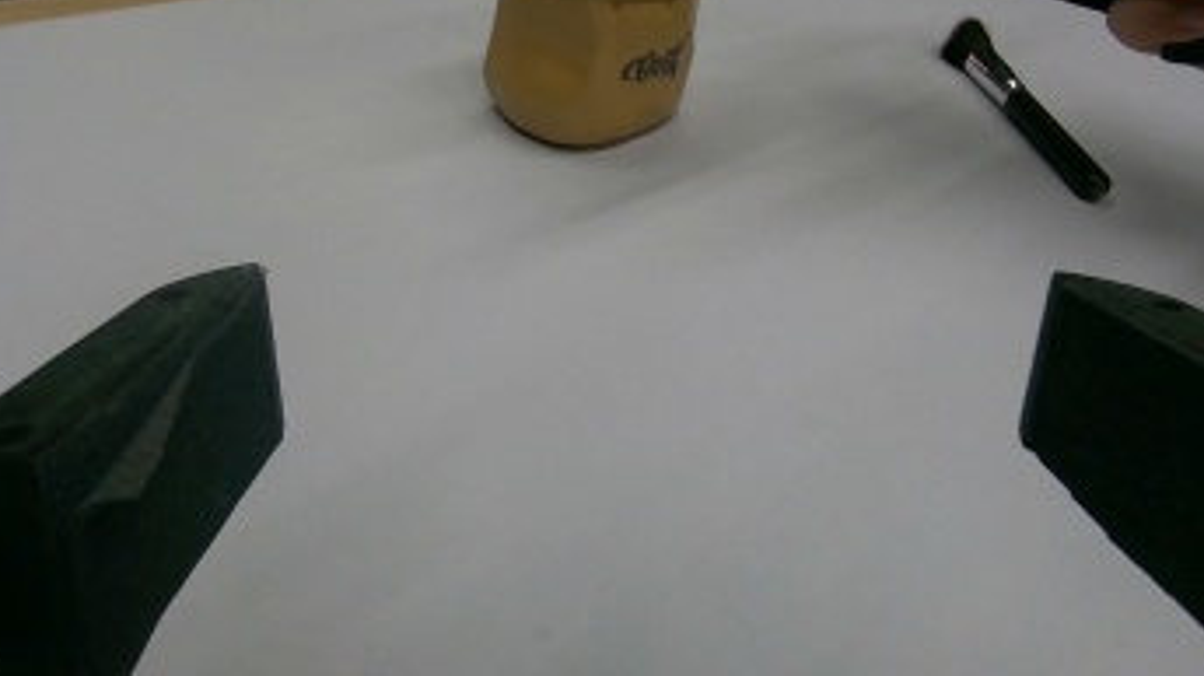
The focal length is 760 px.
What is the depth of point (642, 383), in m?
0.201
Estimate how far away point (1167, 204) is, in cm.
30.4
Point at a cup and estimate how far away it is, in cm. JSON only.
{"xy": [586, 64], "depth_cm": 27.2}
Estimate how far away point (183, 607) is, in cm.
14.4
